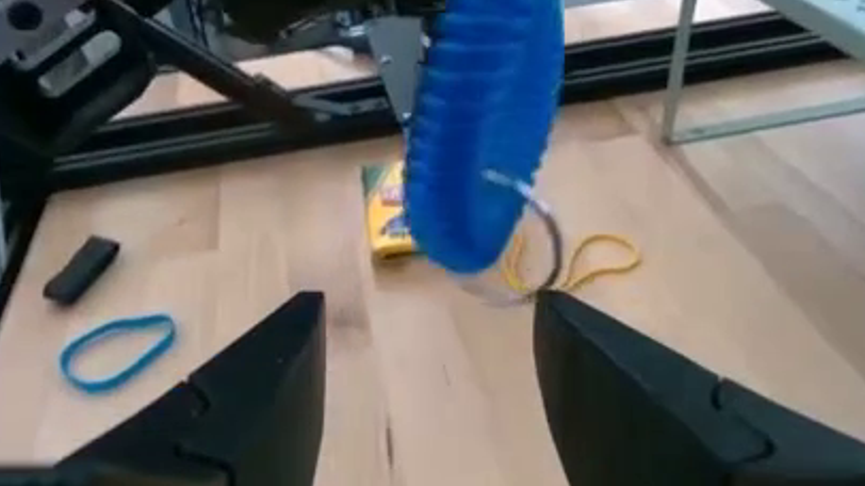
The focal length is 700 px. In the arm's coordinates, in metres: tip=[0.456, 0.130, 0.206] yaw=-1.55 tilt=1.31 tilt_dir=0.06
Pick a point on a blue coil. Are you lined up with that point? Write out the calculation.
Blue coil: at (488, 60)
Where the gripper would land if lowered straight down: (441, 323)
Error right in the picture ≈ 0.009 m
Error up in the picture ≈ 0.002 m
Picture right, in the arm's axes = (cos(yaw), sin(yaw)) = (cos(-1.55), sin(-1.55)) = (0.021, -1.000)
Picture up, in the arm's axes = (-sin(yaw), cos(yaw)) = (1.000, 0.021)
Move = error right × picture right + error up × picture up = 0.009 × (0.021, -1.000) + 0.002 × (1.000, 0.021) = (0.002, -0.009) m
Target = tip + move = (0.456, 0.130) + (0.002, -0.009) = (0.458, 0.121) m
Distance to move = √(0.002² + (-0.009)²) = 0.009 m
Lined up (within 0.02 m)? 0.009 < 0.02, so yes
